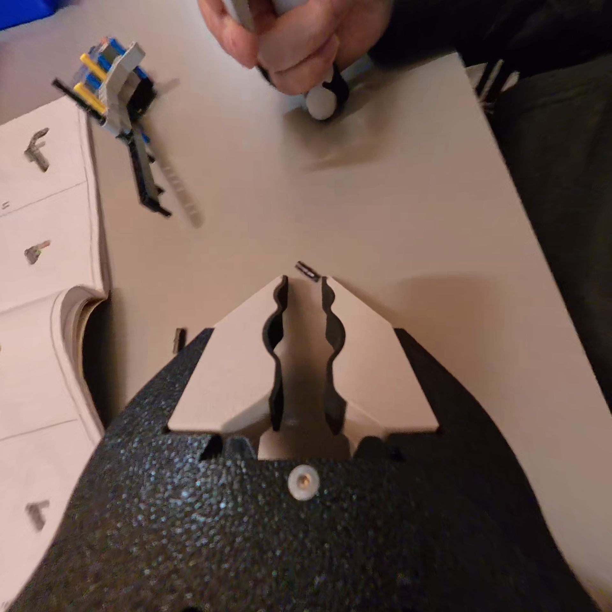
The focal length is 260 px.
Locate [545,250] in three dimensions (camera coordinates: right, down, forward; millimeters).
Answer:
(137, -32, 147)

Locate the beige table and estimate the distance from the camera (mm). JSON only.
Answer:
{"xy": [381, 215], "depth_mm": 159}

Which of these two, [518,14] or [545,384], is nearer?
[545,384]

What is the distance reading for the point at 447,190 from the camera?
15.6 cm

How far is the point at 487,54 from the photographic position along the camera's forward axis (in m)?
0.19

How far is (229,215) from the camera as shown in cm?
17.5

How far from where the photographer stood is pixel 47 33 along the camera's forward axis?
0.25 m

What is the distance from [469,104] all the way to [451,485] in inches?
8.57

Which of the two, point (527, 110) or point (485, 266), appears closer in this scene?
point (485, 266)

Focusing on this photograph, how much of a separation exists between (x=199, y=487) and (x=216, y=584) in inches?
0.57

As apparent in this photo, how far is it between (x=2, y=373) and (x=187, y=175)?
0.16 m

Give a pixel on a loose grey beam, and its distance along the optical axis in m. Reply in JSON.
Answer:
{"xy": [184, 195], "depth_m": 0.185}

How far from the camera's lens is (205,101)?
0.663 ft

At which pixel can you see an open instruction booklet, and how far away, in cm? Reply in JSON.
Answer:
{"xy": [43, 265], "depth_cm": 18.4}

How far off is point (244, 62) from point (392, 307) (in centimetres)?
13.1

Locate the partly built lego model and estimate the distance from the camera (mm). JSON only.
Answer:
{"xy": [116, 89], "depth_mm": 184}

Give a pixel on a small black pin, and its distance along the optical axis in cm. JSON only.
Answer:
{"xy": [308, 274], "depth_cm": 15.5}

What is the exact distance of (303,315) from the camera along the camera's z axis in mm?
152

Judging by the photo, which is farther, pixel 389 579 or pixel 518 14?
pixel 518 14

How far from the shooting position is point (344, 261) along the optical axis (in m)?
0.16

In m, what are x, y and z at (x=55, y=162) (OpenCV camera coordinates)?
(-0.202, -0.116, 0.208)

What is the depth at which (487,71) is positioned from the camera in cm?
64.6
